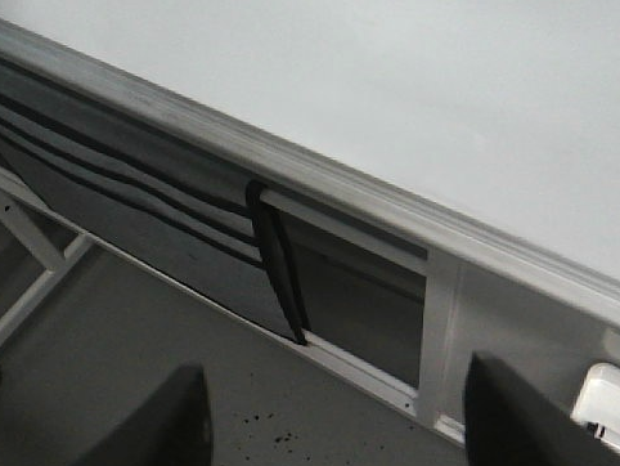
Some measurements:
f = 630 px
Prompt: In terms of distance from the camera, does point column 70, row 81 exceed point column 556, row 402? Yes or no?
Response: No

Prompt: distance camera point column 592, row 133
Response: Its depth is about 24.0 centimetres.

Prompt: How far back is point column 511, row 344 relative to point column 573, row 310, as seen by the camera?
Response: 14.7 centimetres more distance.

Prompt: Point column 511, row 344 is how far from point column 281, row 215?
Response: I'd say 19.0 centimetres.

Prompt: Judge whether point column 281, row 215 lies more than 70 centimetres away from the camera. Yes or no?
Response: No

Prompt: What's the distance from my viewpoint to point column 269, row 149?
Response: It's roughly 32.1 centimetres from the lens.

